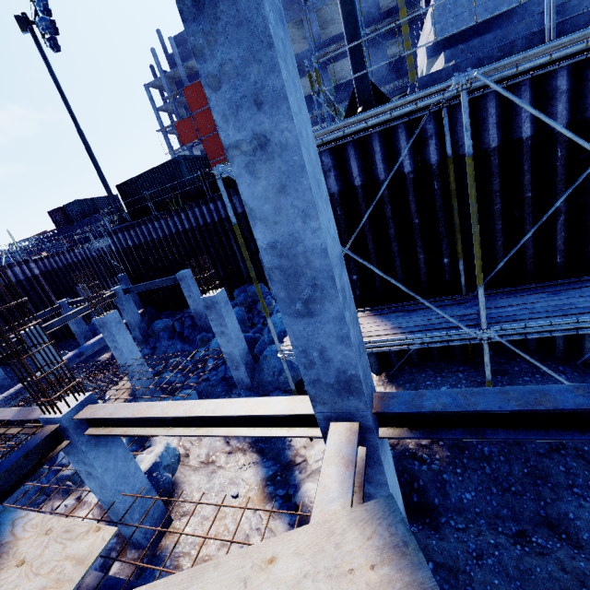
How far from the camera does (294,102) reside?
226 centimetres

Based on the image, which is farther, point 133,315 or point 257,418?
point 133,315

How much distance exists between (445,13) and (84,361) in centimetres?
2187

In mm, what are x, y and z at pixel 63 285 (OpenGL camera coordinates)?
(-21478, 897, -27328)

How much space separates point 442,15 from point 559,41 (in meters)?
5.41

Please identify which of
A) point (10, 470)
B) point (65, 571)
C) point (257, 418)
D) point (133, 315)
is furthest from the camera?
point (133, 315)

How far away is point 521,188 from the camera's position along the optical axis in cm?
561

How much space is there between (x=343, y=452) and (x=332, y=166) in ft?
18.0

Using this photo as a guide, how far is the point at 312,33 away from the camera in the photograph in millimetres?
24406

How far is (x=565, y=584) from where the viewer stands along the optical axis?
411 cm

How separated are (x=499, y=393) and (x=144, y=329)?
760 inches

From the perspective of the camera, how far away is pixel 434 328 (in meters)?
5.73

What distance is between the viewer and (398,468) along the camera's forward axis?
5.66m

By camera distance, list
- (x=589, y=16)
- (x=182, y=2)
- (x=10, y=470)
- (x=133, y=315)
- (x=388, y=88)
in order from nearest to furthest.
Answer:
(x=182, y=2) < (x=10, y=470) < (x=589, y=16) < (x=133, y=315) < (x=388, y=88)

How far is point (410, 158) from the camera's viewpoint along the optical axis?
232 inches

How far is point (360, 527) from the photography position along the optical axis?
86.5 inches

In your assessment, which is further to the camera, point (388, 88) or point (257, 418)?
point (388, 88)

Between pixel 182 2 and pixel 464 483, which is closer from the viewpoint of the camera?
pixel 182 2

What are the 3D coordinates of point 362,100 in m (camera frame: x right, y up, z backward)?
(1.44, 4.15, -6.29)

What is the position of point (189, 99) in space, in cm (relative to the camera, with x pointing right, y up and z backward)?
(-1804, 3347, -5041)

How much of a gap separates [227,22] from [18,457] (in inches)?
239

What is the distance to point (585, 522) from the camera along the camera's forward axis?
177 inches

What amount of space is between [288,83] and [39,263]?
107 feet
